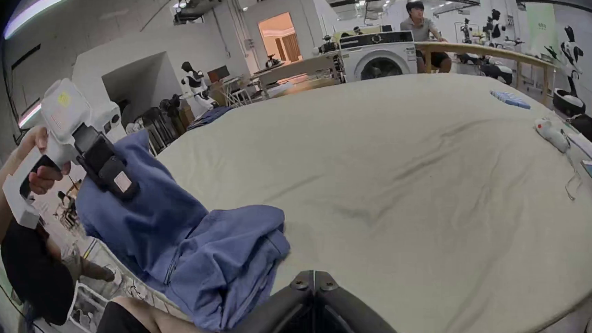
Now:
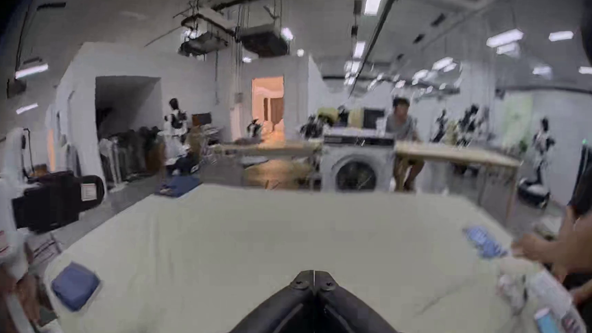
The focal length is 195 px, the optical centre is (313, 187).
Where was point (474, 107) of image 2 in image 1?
[495, 11]
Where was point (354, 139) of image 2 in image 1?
[369, 38]
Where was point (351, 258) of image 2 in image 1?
[379, 109]
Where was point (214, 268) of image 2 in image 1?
[248, 142]
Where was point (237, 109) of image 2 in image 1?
[251, 55]
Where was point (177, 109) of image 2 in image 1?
[191, 70]
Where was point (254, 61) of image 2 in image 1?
[254, 7]
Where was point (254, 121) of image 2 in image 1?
[270, 57]
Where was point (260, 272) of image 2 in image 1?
[291, 131]
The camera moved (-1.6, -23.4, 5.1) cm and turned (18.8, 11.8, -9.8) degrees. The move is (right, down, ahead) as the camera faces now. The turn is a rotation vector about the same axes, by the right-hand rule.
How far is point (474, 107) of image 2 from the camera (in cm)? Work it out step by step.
Same point in image 1: (495, 11)
Lens distortion: too large to triangulate
Depth by eye ≈ 294.9 cm
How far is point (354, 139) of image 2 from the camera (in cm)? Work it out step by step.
Same point in image 1: (369, 38)
Lens distortion: too large to triangulate
Depth by eye ≈ 145.8 cm
